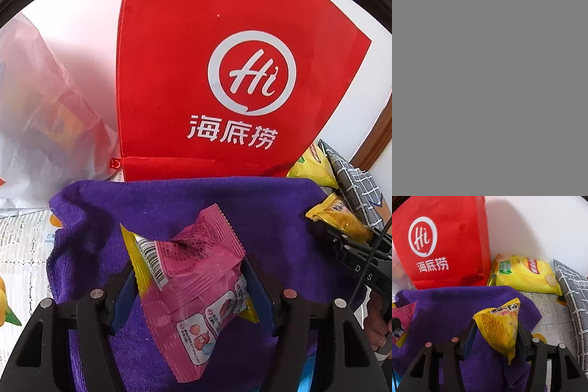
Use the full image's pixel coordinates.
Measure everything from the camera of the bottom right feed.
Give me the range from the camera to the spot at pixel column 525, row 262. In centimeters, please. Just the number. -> 20.6
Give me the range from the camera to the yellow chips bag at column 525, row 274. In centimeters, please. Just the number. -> 18.8
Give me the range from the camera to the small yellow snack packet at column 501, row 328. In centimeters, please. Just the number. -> 7.8
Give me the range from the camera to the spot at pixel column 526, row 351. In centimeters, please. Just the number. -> 6.0
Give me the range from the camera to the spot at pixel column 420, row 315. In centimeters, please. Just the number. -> 17.4
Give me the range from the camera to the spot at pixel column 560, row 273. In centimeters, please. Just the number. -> 16.6
